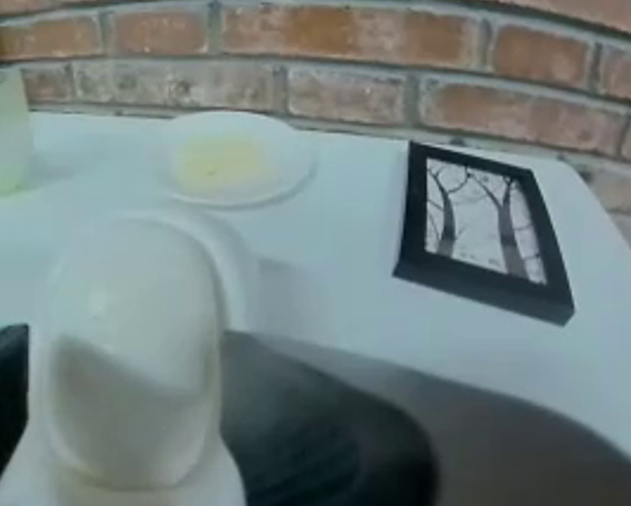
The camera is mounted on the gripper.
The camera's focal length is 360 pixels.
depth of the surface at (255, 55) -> About 11.8 inches from the camera.
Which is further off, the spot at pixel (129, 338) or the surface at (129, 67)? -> Probably the surface at (129, 67).
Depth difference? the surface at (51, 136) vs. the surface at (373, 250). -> Something like 1.6 inches.
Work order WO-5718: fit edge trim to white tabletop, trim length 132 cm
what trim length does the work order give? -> The work order gives a trim length of 132 cm.
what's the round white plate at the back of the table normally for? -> serving food
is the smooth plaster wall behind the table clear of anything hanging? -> it's brick, not plaster; nothing hanging visible
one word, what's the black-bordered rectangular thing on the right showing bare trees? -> frame
